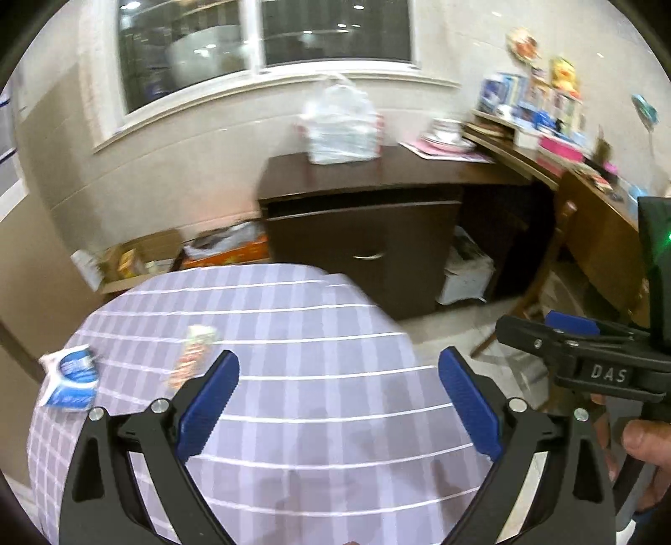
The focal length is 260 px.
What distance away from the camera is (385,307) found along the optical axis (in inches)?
38.50

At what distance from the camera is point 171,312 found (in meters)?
0.27

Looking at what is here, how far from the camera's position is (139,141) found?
0.73 meters

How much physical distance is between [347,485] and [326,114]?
813 millimetres

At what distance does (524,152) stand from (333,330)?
2.766 ft

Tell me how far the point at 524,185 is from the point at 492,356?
27.46 inches

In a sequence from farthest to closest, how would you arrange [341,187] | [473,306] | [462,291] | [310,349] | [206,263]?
[473,306], [462,291], [206,263], [341,187], [310,349]

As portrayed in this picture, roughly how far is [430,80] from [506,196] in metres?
0.56

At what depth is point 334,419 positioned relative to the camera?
0.18m

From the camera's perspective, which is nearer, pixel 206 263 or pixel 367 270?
pixel 367 270

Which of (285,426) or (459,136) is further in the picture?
(459,136)

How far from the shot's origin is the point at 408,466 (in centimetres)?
14.6

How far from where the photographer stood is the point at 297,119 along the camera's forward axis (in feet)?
2.74

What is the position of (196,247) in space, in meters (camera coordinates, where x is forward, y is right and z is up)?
(0.937, -0.573, 0.132)

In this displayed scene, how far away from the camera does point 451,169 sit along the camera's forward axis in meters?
0.72

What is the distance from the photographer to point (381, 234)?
28.46 inches

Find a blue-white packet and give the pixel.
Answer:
[71, 382]

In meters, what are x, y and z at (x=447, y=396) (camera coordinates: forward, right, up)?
(0.184, 0.091, -0.096)

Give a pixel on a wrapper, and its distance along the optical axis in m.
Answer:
(191, 356), 0.212 m
